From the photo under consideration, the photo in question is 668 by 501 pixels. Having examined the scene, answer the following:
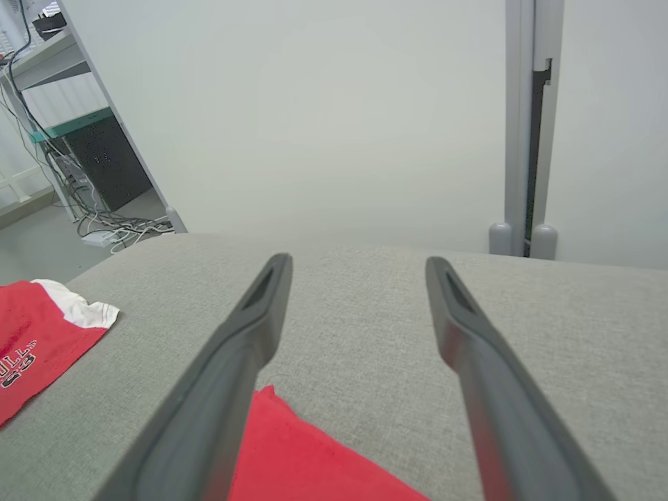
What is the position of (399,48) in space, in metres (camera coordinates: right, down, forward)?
(0.098, -0.308, 0.500)

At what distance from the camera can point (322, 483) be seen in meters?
0.17

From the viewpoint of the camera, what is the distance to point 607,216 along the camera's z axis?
479 mm

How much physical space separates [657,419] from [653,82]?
0.42m

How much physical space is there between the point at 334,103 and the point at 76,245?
1789mm

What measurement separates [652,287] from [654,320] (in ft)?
0.15

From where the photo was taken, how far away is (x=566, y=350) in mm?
217

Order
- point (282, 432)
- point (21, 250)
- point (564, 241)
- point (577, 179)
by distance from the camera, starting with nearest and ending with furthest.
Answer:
point (282, 432) < point (577, 179) < point (564, 241) < point (21, 250)

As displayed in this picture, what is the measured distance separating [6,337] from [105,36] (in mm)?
742

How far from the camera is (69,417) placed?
0.29 metres

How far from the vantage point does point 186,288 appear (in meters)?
0.42

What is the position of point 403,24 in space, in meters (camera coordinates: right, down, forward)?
(0.101, -0.332, 0.479)

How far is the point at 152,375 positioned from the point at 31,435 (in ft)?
0.34

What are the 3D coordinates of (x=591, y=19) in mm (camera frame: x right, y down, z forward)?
(311, -280, 369)

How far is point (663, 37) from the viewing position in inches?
13.44

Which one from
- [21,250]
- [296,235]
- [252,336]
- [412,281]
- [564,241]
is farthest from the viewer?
[21,250]

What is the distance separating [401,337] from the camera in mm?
263

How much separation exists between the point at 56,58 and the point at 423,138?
1.30 metres

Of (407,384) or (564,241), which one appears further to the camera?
(564,241)

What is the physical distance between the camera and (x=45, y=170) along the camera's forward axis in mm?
1915

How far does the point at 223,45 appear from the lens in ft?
2.17

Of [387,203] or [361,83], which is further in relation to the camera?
[387,203]

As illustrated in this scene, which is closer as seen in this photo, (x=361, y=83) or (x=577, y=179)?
(x=577, y=179)
